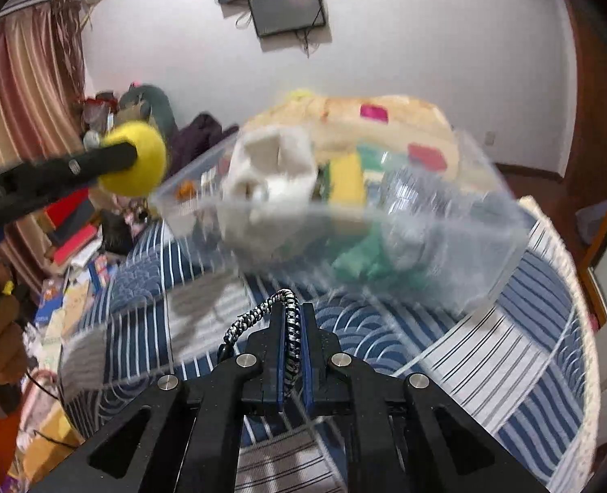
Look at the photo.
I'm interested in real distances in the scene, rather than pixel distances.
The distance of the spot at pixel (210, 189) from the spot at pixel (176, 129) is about 1794 mm.
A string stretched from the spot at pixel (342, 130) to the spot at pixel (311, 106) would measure 200 mm.
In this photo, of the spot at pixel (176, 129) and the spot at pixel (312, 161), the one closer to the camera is the spot at pixel (312, 161).
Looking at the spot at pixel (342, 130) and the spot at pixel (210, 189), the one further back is the spot at pixel (342, 130).
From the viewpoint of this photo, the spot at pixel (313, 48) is 1117 mm away.
